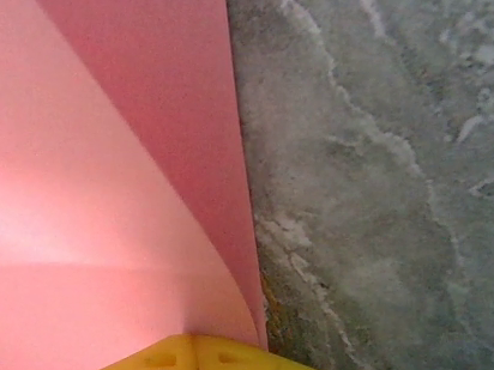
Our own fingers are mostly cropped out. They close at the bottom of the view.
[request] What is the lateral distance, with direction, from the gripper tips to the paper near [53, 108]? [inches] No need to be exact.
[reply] left by 1 inch
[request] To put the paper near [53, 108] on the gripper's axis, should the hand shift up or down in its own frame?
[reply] up
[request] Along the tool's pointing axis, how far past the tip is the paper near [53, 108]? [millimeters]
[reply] 11 millimeters
